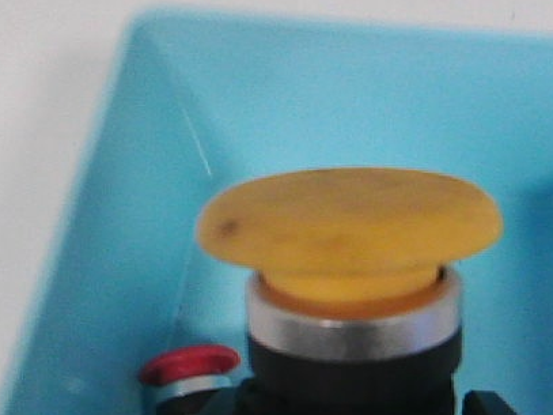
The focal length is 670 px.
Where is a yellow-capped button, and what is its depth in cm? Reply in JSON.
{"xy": [337, 234], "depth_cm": 8.5}
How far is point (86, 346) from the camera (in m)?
0.222
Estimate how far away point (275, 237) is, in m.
0.087
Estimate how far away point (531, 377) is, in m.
0.290
